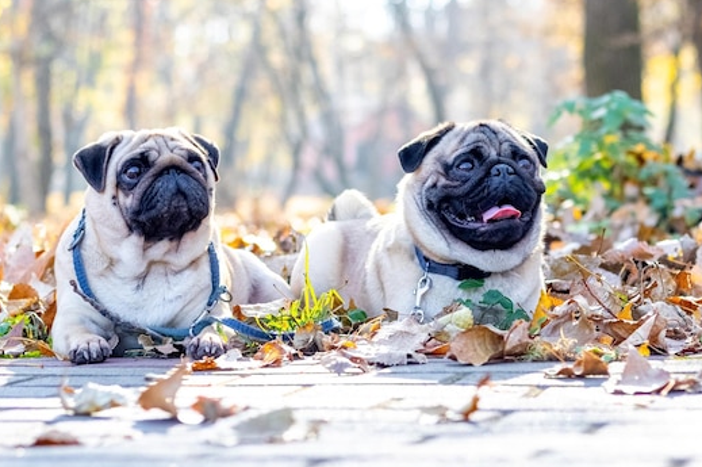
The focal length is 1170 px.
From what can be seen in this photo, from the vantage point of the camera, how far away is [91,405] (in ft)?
11.3

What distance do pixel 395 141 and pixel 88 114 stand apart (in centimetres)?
2077

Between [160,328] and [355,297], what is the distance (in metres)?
1.30

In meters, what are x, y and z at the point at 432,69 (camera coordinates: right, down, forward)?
(2.03, -4.10, 29.36)

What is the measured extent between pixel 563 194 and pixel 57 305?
519 cm

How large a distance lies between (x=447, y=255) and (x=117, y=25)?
5355 cm

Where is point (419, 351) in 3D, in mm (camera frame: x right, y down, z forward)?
(279, 475, 4742)

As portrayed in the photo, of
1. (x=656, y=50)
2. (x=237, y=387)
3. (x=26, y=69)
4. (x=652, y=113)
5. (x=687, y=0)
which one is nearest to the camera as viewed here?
(x=237, y=387)

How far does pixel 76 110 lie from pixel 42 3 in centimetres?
2652

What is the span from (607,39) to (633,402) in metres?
10.6

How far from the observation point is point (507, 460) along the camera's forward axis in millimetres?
2636

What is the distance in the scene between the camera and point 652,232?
8.14 meters

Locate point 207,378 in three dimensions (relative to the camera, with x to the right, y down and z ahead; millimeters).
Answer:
(-517, 522, 4220)

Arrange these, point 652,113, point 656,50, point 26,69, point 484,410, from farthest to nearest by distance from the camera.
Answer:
point 26,69 > point 656,50 > point 652,113 > point 484,410

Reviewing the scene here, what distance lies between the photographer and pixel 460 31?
5716 centimetres

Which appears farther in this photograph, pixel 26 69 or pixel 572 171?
pixel 26 69

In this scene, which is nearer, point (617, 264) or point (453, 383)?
point (453, 383)

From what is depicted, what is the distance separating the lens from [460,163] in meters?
5.53

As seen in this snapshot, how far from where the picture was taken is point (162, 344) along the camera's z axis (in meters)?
5.30

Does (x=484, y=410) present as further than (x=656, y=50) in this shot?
No

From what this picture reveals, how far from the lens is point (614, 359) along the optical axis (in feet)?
14.2

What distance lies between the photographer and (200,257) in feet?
18.6

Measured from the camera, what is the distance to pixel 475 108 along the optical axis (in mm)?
61721
